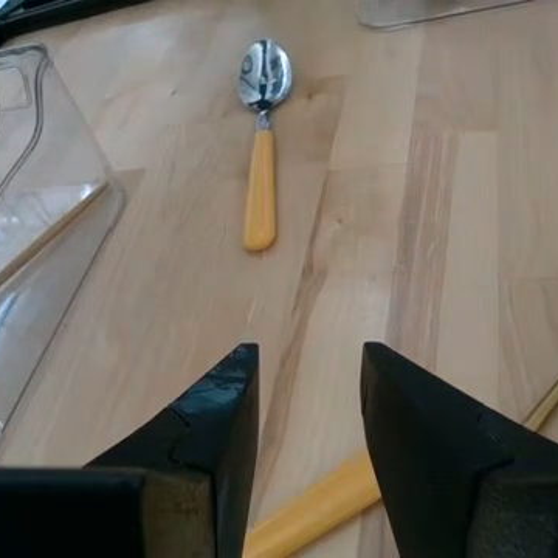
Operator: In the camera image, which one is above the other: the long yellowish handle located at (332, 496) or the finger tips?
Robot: the finger tips
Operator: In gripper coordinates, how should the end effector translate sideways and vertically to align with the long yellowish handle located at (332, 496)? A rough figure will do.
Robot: right 0.02 metres and down 0.09 metres
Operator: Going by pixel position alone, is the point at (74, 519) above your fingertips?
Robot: no
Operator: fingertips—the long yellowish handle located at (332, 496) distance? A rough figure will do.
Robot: 0.10 metres
